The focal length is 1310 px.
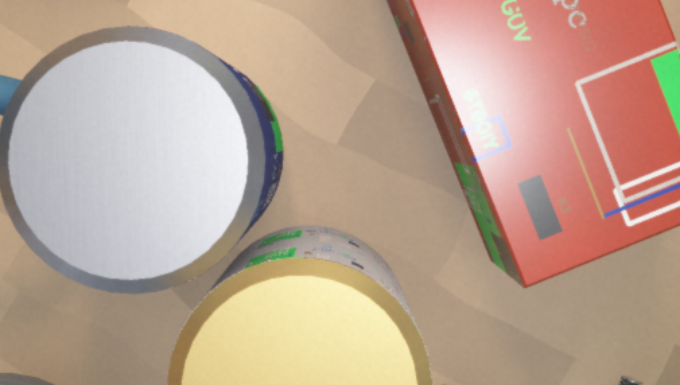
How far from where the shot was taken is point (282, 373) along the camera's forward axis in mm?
322

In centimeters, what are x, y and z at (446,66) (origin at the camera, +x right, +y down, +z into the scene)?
(2.9, -3.4, 35.8)

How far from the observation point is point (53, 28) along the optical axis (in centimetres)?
43.9

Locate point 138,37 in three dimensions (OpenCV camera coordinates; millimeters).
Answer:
(-49, -38, 319)

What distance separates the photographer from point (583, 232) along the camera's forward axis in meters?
0.360

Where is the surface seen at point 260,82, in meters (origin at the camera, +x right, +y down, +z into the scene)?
(-0.027, -0.037, 0.440)

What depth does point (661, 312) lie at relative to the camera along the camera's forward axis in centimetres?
44.4

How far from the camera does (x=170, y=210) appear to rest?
1.049 feet

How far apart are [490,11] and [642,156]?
58 mm

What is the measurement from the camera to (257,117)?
0.323 meters

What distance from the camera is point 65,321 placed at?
44.3cm

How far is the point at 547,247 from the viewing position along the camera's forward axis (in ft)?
1.183

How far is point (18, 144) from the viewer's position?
31.9cm
